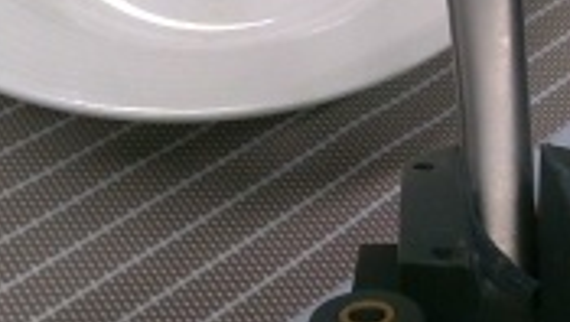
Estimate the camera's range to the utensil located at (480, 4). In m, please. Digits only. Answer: 0.096
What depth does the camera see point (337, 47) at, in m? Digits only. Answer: 0.191
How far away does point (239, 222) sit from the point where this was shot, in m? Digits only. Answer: 0.197
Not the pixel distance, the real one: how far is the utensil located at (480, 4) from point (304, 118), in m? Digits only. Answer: 0.120
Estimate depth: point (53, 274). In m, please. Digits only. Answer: 0.194
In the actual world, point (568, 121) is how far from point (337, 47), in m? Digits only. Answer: 0.075
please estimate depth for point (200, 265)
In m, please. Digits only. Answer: 0.192
